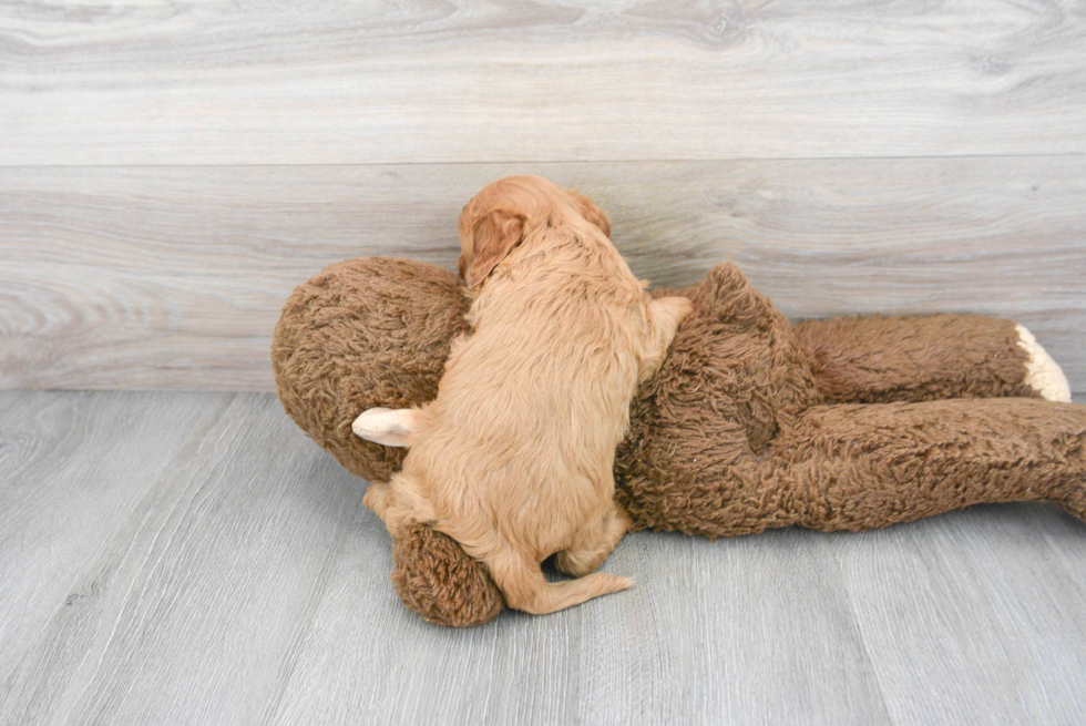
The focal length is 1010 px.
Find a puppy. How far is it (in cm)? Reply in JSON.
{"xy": [532, 396], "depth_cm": 59.0}
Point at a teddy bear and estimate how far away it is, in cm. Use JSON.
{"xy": [709, 412], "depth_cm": 65.1}
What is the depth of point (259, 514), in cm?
70.9
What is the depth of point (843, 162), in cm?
70.9
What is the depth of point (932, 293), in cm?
75.7
